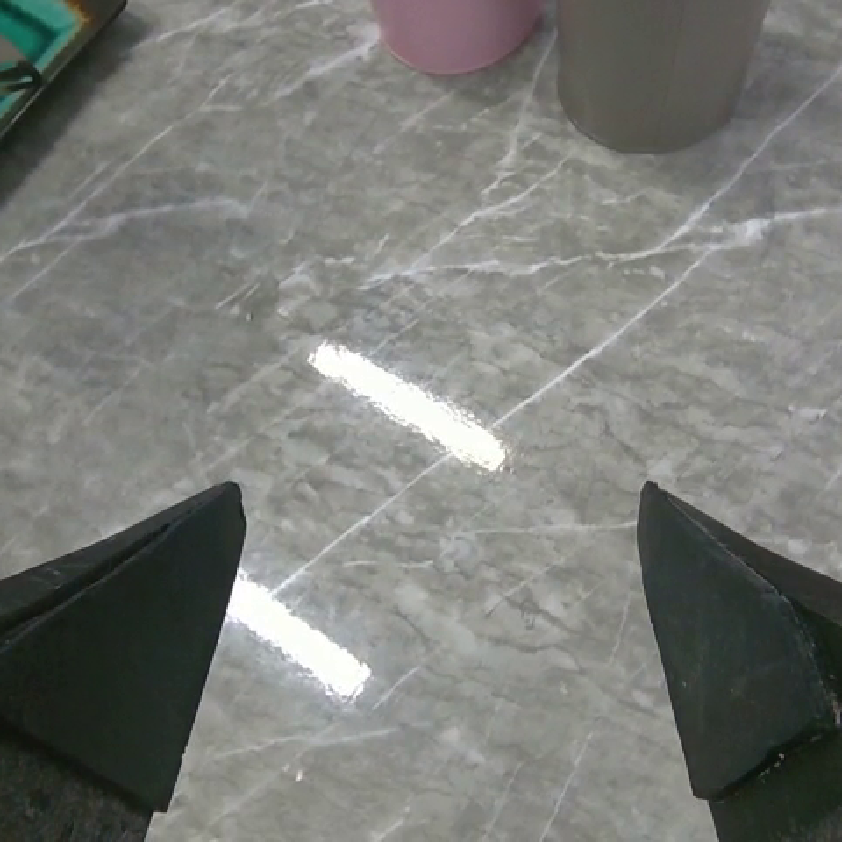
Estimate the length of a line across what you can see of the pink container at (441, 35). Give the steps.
True span: about 8.7 cm
Edge pixels: (383, 37), (527, 37)
Apparent span = 527 - 383 = 144 px
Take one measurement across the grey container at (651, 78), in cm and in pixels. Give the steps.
True span: about 9.6 cm
Edge pixels: (558, 76), (744, 76)
Apparent span = 744 - 558 = 186 px
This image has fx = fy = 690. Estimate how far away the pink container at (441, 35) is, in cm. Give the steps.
Depth = focal length * true span / apparent span = 690 * 8.7 / 144 = 41.7 cm
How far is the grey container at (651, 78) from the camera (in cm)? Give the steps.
Depth = focal length * true span / apparent span = 690 * 9.6 / 186 = 35.6 cm
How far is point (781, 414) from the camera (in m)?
0.34
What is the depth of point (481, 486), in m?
0.35
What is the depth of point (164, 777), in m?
0.11
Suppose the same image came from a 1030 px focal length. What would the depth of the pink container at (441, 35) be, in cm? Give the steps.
Depth = focal length * true span / apparent span = 1030 * 8.7 / 144 = 62.2 cm
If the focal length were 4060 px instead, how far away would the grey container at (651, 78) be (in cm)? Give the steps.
Depth = focal length * true span / apparent span = 4060 * 9.6 / 186 = 209.5 cm
